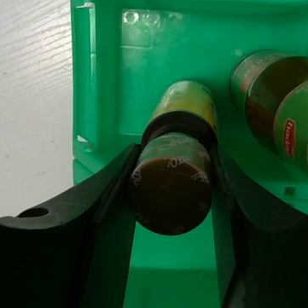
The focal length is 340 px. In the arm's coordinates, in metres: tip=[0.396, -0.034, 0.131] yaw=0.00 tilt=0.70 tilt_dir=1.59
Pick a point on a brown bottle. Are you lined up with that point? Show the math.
Brown bottle: at (182, 111)
Going straight down, the gripper lands at: (176, 152)
Error right in the image: about 0.003 m
Error up in the image: about 0.019 m
Image right, in the arm's axes = (cos(yaw), sin(yaw)) = (cos(0.00), sin(0.00)) = (1.000, 0.000)
Image up, in the arm's axes = (-sin(yaw), cos(yaw)) = (0.000, 1.000)
Move = error right * image right + error up * image up = 0.003 * (1.000, 0.000) + 0.019 * (0.000, 1.000) = (0.003, 0.019) m
Goal = tip + move = (0.396, -0.034) + (0.003, 0.019) = (0.399, -0.015) m
Length of the move = sqrt(0.003^2 + 0.019^2) = 0.019 m
Lined up (within 0.02 m)? 0.019 < 0.02, so yes
